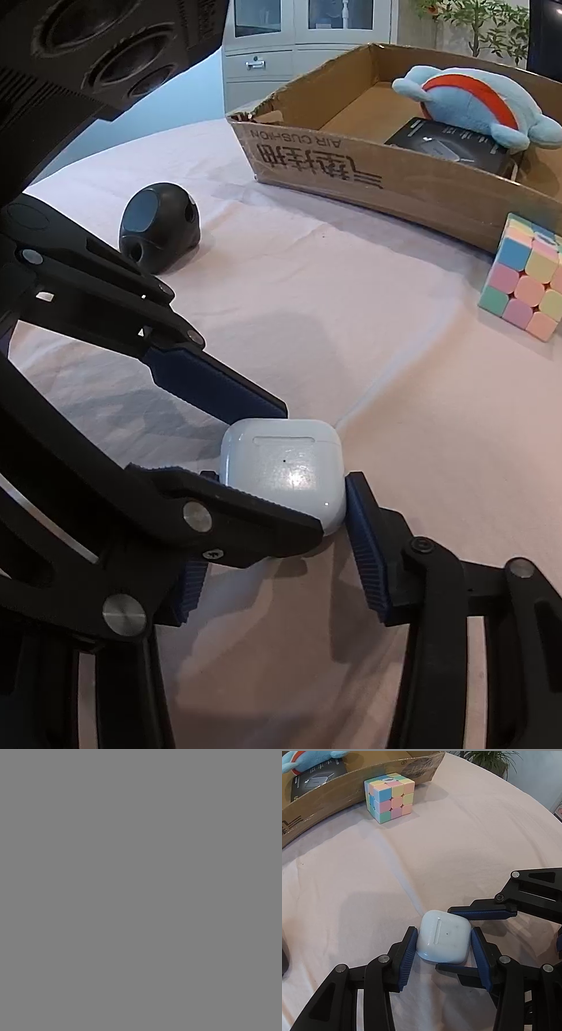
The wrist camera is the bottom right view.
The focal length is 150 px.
Give your best guess for how wide the white earbud case at pixel x=443, y=940 is.
Answer: 42 millimetres
how far away is the pink tablecloth at pixel x=417, y=848 from the white earbud case at pixel x=443, y=940
Answer: 121 millimetres
How far does the pastel puzzle cube at pixel x=390, y=797 lie from the point of view of this shot?
Answer: 165 millimetres
